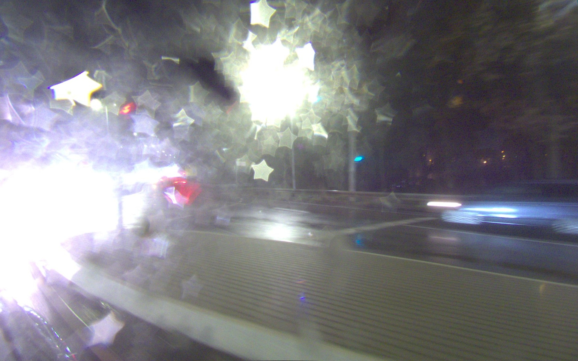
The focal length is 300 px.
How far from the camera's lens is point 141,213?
46.2ft

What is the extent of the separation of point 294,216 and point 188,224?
385 cm

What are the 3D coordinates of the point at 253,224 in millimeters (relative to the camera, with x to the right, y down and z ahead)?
(-996, 1417, 9661)

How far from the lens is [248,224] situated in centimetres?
964

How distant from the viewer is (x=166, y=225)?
9849mm

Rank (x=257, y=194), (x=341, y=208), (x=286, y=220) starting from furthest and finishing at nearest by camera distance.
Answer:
(x=257, y=194)
(x=341, y=208)
(x=286, y=220)

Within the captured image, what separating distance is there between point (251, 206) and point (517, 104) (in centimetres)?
1328

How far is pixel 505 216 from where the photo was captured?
819 centimetres

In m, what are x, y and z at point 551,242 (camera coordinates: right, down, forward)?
(6.50, 1.50, 7.32)

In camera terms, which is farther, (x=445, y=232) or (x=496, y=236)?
(x=496, y=236)

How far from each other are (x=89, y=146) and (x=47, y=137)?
2.81 metres

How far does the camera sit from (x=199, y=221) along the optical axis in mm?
10592

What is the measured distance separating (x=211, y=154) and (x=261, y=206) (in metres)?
39.6

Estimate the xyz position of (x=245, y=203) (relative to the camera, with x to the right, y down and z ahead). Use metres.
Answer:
(-2.51, 1.48, 19.30)

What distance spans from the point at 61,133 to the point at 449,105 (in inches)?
1087

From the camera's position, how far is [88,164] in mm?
24980

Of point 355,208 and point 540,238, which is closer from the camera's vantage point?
point 540,238

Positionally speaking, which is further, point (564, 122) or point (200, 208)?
point (200, 208)

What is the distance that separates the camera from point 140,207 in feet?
54.2

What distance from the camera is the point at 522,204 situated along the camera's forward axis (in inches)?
310

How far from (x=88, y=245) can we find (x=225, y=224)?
2162 centimetres

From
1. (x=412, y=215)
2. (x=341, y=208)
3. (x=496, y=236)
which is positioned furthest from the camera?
(x=341, y=208)

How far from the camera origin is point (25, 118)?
74.5 feet
